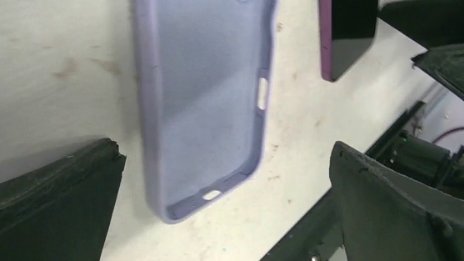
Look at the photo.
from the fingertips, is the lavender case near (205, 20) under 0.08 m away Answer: yes
